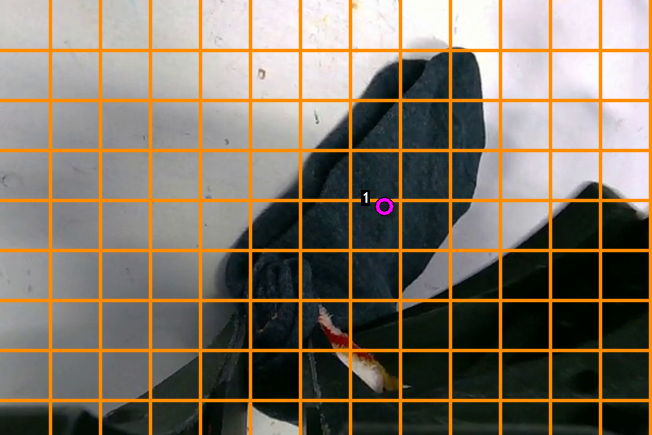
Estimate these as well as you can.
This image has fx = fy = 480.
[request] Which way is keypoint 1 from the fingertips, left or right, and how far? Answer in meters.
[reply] Right 0.038 meters
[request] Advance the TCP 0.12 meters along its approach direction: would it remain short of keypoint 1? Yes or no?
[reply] No
